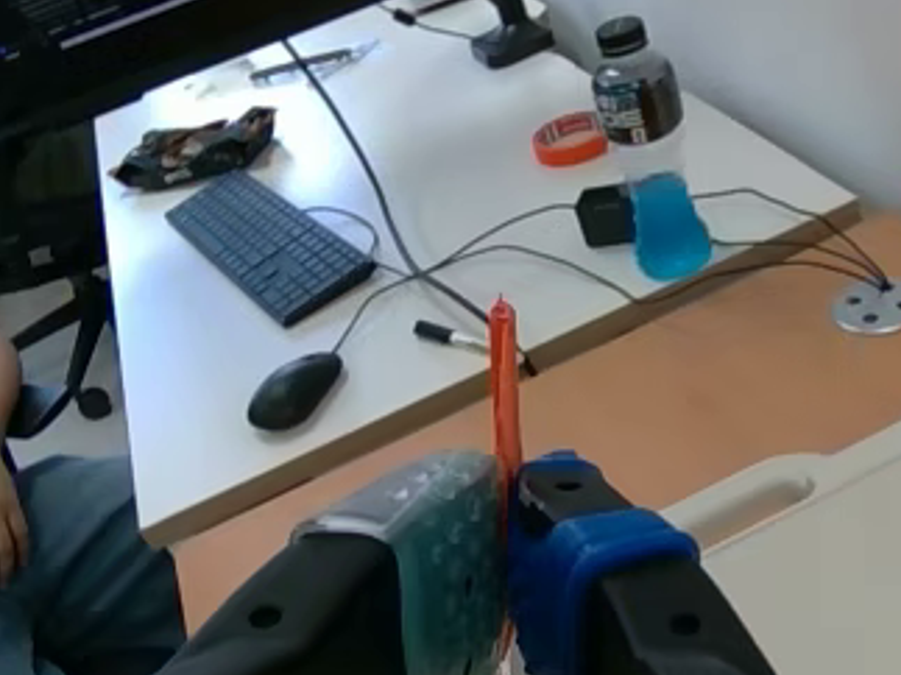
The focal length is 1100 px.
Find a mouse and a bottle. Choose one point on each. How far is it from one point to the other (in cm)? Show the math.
Mouse: at (297, 391), depth ~ 96.9 cm
Bottle: at (637, 79), depth ~ 86.8 cm
Offset in the image plane ~ 38.5 cm
Depth offset = 96.9 - 86.8 = 10.1 cm
Total distance = sqrt(offset in the image plane**2 + depth offset**2) = sqrt(38.5**2 + 10.1**2) = 39.8 cm
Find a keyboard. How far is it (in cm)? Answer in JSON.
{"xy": [283, 260], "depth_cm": 118.2}
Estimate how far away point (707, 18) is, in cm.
117.9
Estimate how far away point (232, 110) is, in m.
1.588
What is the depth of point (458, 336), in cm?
99.6
